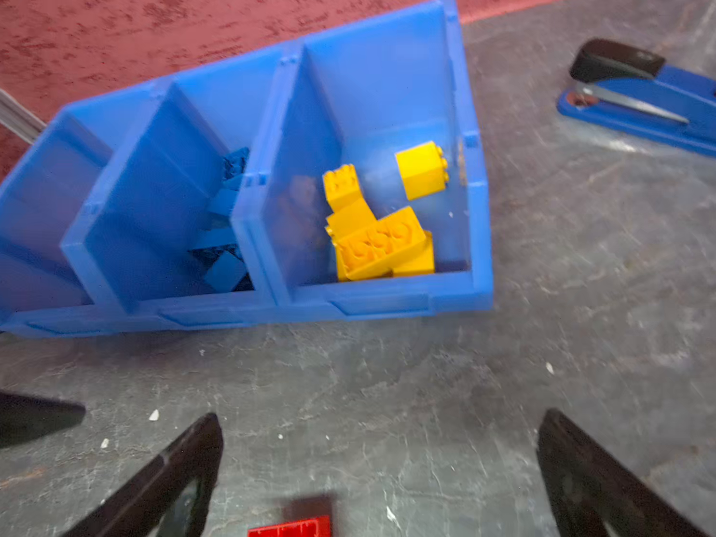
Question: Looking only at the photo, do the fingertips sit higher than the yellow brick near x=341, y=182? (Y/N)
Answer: N

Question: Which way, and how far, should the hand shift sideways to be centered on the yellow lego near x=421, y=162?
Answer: right: 4 cm

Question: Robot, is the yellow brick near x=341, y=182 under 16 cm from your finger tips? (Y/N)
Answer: N

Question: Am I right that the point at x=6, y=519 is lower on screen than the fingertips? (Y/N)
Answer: Y

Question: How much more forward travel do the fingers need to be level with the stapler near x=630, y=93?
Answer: 25 cm

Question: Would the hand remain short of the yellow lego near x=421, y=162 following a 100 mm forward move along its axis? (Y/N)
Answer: Y

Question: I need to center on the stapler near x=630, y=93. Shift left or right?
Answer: right

